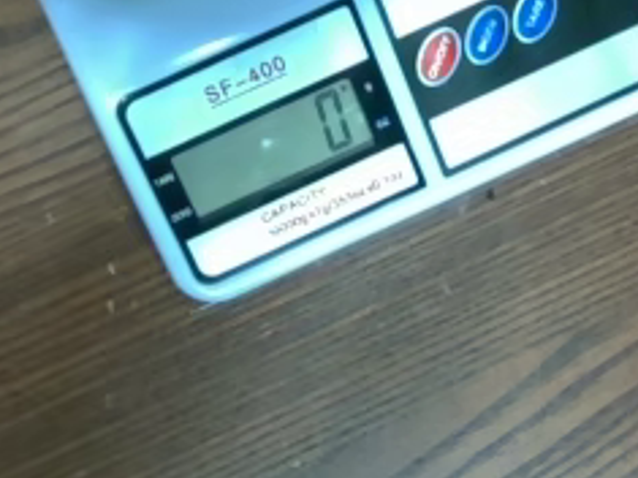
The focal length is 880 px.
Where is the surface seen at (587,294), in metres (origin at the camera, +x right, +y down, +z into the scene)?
(0.080, 0.017, 0.269)

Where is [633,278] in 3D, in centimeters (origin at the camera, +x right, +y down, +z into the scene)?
(9.5, 1.2, 27.0)

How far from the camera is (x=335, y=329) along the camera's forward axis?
26.1cm

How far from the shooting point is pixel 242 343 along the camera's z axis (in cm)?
25.8

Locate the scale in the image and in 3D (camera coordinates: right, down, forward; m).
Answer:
[500, 28], at (0.048, -0.056, 0.236)

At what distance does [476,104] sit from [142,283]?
106 mm

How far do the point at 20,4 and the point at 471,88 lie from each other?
0.13 metres

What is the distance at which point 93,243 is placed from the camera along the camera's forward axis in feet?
0.82

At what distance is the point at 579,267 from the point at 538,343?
0.085ft

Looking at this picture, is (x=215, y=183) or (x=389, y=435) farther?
(x=389, y=435)

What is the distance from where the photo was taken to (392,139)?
23.9cm

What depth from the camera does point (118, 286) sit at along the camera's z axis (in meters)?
0.25

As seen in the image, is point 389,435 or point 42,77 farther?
point 389,435

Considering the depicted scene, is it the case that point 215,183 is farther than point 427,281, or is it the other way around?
point 427,281

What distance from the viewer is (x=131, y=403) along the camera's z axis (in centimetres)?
25.7

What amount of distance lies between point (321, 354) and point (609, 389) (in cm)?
9.0

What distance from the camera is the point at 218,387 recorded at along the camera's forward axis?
25.9 cm

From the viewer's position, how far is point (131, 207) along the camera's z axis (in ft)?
0.82
